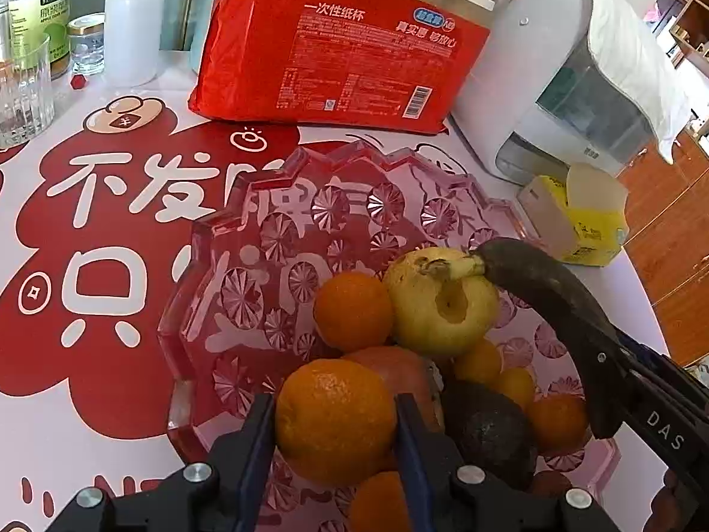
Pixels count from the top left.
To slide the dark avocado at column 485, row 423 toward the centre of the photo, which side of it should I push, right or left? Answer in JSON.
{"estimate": "right"}
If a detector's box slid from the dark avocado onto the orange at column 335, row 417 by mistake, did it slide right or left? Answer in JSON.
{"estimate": "left"}
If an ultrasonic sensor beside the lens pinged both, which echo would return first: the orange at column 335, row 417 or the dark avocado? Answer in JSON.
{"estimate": "the orange"}
